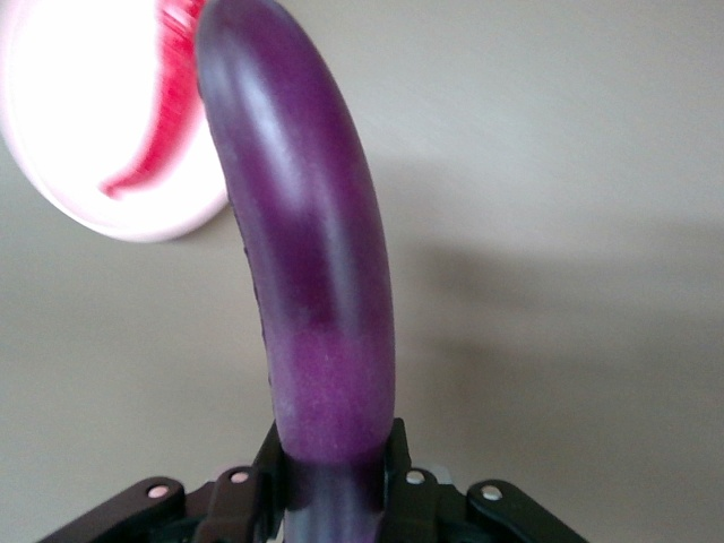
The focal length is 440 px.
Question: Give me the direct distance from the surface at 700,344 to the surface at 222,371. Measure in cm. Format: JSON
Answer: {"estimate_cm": 32.2}

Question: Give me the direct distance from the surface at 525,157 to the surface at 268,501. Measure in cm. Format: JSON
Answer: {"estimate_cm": 23.4}

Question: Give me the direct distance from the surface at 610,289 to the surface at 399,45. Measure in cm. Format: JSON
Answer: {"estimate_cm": 19.9}

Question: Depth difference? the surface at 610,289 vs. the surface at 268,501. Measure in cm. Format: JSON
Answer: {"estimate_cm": 14.7}

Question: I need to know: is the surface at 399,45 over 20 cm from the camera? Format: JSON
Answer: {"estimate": true}

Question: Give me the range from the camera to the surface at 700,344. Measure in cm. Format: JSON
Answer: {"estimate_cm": 26.1}

